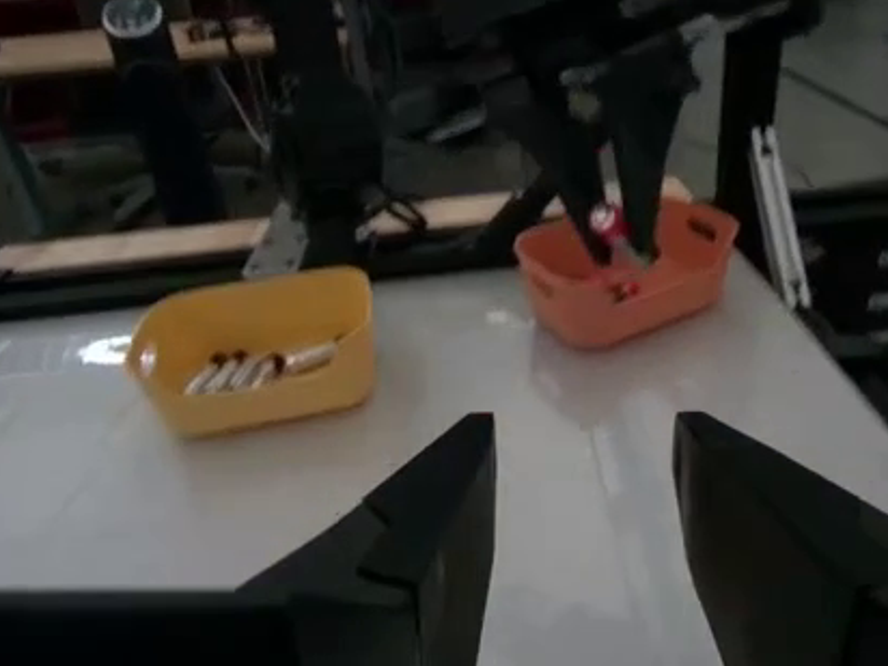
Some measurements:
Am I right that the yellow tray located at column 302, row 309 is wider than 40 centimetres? No
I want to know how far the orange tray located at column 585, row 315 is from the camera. The camera is 48.1 centimetres from the orange tray located at column 585, row 315.
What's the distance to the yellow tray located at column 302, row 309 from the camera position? About 50.5 centimetres from the camera.
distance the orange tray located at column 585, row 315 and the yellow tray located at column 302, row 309 Somewhere around 20.3 centimetres.
